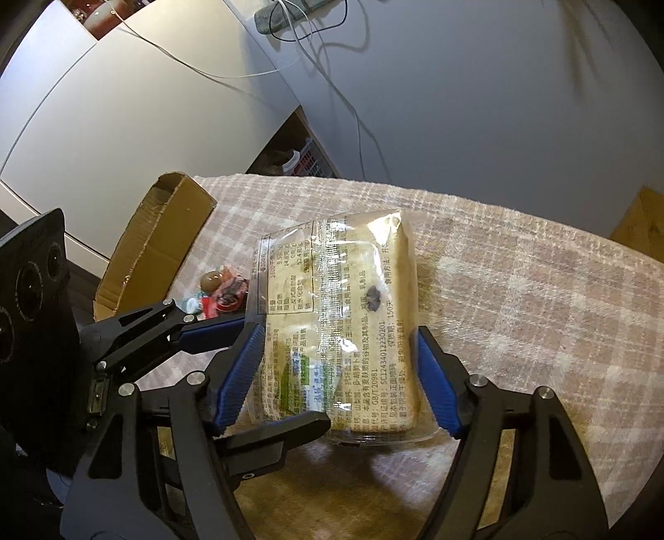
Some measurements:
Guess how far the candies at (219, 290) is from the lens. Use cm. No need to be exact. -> 19 centimetres
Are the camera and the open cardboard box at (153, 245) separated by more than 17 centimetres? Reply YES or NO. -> YES
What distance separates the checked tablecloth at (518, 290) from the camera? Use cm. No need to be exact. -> 12 centimetres
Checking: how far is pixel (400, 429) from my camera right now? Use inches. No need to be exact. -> 3 inches
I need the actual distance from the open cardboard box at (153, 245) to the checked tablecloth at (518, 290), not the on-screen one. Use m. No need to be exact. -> 0.35 metres
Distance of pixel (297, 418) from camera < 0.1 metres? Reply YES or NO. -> YES
